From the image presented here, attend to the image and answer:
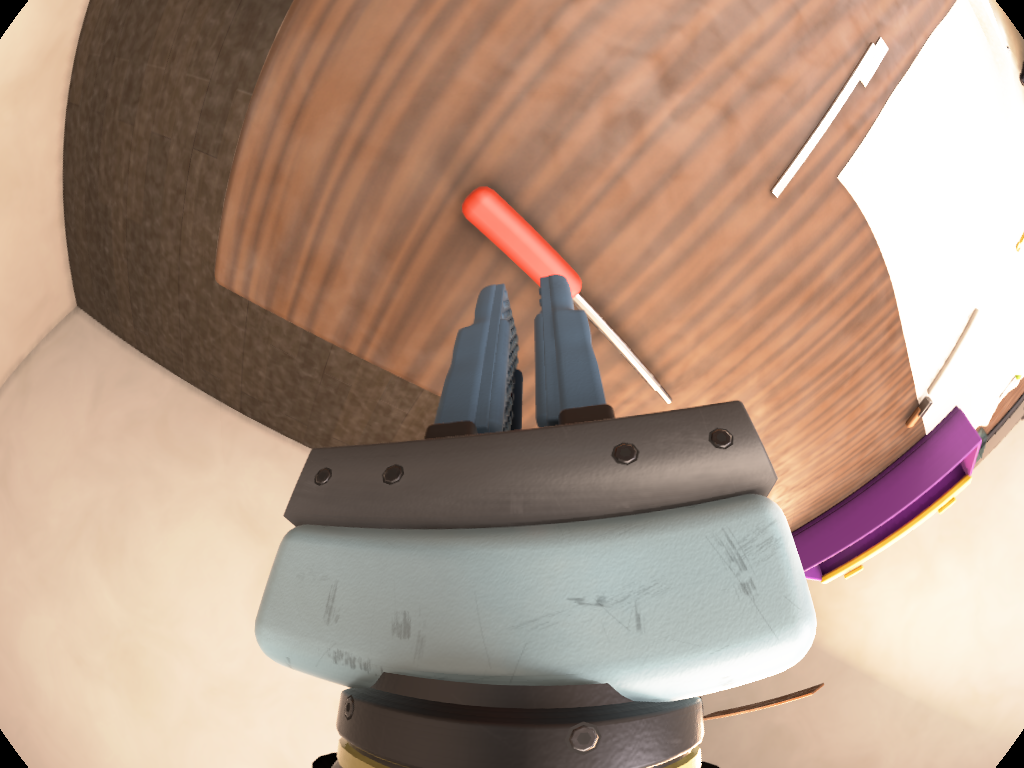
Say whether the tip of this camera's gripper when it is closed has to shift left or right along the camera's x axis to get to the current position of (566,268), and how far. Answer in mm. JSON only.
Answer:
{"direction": "right", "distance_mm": 26}

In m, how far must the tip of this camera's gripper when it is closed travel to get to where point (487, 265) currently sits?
0.094

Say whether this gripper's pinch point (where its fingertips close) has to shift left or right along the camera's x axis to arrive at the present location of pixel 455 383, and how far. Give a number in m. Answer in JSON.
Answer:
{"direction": "left", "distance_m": 0.022}

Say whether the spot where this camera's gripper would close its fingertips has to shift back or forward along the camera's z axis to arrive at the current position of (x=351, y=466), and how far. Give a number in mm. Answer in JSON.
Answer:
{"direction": "back", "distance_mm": 79}

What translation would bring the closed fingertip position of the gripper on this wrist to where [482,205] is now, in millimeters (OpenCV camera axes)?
(-23, -66, 34)

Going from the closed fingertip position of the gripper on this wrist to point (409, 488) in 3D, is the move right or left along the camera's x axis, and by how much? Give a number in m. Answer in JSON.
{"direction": "left", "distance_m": 0.026}

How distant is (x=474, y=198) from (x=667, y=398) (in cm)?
21.2

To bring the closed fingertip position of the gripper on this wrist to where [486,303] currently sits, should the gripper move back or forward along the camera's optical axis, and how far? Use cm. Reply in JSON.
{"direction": "back", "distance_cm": 2.0}

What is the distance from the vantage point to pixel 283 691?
2.761ft

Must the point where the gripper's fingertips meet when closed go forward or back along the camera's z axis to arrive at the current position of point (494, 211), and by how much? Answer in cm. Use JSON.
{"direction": "forward", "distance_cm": 3.7}

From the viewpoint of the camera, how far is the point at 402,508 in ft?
0.202

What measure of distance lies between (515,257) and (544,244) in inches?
0.73

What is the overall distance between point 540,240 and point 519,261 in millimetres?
17

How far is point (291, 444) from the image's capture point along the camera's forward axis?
153.5 centimetres

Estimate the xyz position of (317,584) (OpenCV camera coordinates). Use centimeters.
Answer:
(-3.3, 3.4, 5.1)

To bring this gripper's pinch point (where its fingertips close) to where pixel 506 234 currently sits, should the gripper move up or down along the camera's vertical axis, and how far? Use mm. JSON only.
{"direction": "up", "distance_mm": 53}

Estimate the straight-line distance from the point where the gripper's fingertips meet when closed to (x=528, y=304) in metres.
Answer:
0.101

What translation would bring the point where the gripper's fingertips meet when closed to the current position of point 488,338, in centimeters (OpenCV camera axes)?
(-1.4, 1.6, -3.6)

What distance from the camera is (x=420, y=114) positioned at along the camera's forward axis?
0.542 feet

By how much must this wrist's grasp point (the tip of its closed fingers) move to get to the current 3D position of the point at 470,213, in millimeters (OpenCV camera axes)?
(-29, -63, 38)
